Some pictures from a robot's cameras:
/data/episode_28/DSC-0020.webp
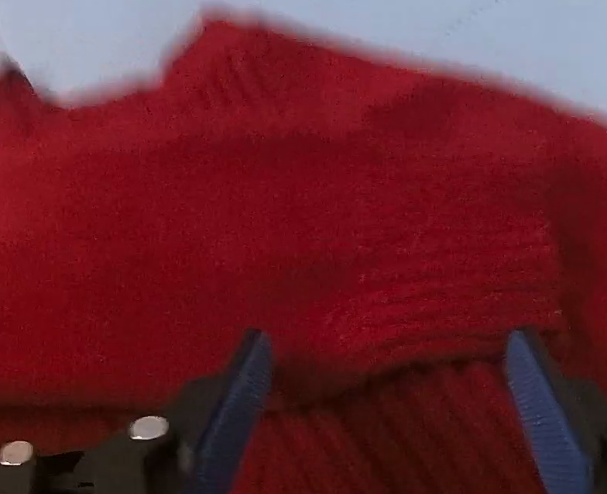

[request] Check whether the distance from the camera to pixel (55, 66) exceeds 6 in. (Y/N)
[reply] Y
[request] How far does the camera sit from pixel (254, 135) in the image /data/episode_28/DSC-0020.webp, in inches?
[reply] 6.6
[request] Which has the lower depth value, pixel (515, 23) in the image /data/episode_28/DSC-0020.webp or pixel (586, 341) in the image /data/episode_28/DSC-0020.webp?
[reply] pixel (586, 341) in the image /data/episode_28/DSC-0020.webp
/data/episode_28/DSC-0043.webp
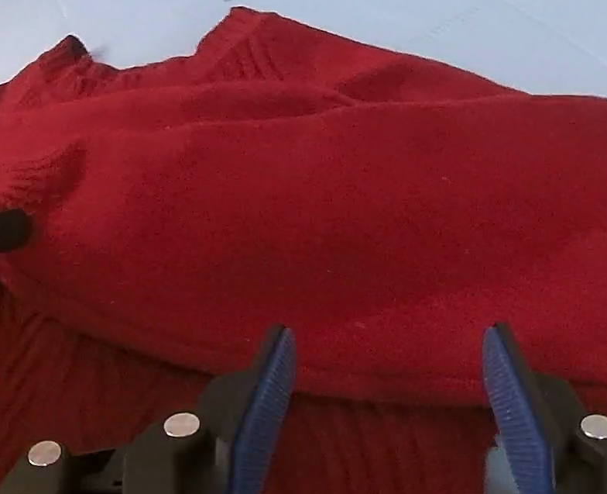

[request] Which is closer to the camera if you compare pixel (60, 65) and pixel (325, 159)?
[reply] pixel (325, 159)
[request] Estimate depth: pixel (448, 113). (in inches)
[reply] 6.9
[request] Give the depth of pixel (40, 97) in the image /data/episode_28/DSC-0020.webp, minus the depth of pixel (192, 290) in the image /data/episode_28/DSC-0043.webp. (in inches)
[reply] 1.9
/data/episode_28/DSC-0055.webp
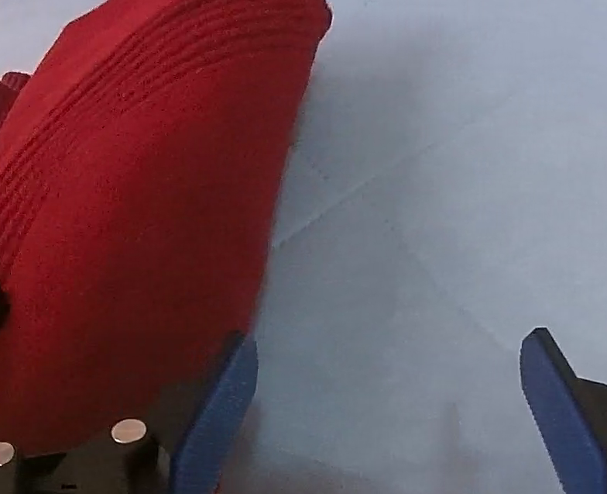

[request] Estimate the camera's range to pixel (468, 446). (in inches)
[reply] 6.3
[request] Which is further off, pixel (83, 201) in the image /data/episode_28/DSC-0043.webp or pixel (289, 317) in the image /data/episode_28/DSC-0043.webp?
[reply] pixel (83, 201) in the image /data/episode_28/DSC-0043.webp
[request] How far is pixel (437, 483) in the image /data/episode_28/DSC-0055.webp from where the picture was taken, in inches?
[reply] 6.1
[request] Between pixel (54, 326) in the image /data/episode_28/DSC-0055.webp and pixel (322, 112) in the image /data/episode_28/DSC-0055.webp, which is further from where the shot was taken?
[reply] pixel (322, 112) in the image /data/episode_28/DSC-0055.webp
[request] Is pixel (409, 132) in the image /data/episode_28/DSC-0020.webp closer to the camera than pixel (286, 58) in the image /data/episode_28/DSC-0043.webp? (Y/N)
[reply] Y
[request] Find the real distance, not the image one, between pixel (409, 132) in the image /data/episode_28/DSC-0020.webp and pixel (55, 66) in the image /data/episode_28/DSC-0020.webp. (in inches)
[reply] 8.6
